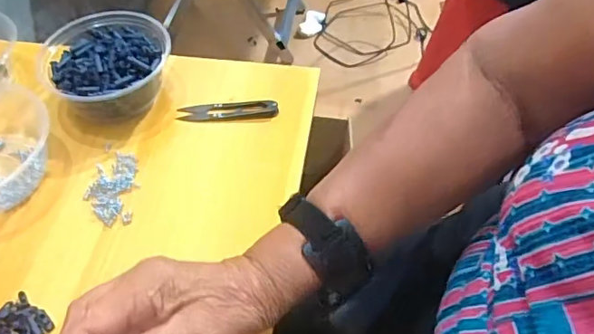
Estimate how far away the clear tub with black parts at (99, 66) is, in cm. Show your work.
Opposite edges: (43, 62), (166, 62)
True size: about 13.0 cm
Apparent size = 166 - 43 = 123 px
Focal length: about 510 px
Distance from the camera = focal length * true size / apparent size = 510 * 13.0 / 123 = 53.9 cm
